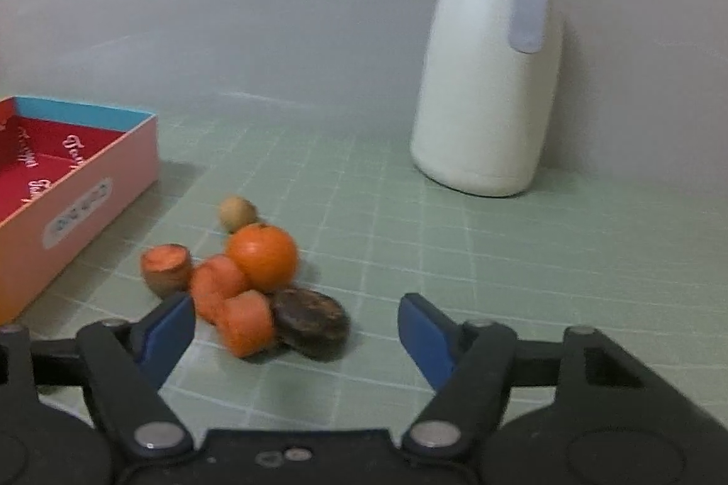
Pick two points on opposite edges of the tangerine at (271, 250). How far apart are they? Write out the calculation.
True size: about 3.5 cm
Endpoints: (241, 272), (292, 237)
Apparent size = sqrt((292 - 241)^2 + (272 - 237)^2) = 62 px
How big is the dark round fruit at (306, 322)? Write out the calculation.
True size: about 4.3 cm
Endpoints: (270, 309), (349, 338)
Apparent size = sqrt((349 - 270)^2 + (338 - 309)^2) = 84 px
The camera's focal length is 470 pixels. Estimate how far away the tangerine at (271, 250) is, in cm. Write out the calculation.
Depth = focal length * true size / apparent size = 470 * 3.5 / 62 = 26.5 cm
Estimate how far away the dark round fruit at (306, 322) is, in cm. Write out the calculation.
Depth = focal length * true size / apparent size = 470 * 4.3 / 84 = 24.1 cm
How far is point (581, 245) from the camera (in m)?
0.35
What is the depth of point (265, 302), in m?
0.23
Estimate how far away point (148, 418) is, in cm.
6.0
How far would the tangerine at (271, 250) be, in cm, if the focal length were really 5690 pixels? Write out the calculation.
Depth = focal length * true size / apparent size = 5690 * 3.5 / 62 = 321.2 cm
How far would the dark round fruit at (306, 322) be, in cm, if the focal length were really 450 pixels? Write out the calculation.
Depth = focal length * true size / apparent size = 450 * 4.3 / 84 = 23.0 cm
